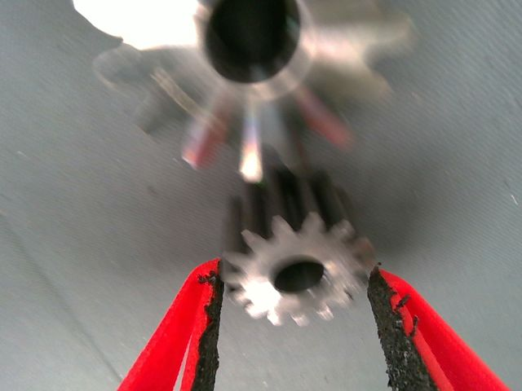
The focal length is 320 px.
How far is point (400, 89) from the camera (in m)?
0.087
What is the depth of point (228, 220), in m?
0.096
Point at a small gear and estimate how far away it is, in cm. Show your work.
Location: (303, 269)
Endpoints: (228, 285), (347, 220)
Apparent span = sqrt((347 - 228)**2 + (285 - 220)**2) = 136 px
True span ~ 3.5 cm
Distance from the camera = focal length * true span / apparent span = 320 * 3.5 / 136 = 8.2 cm
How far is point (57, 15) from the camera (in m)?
0.070
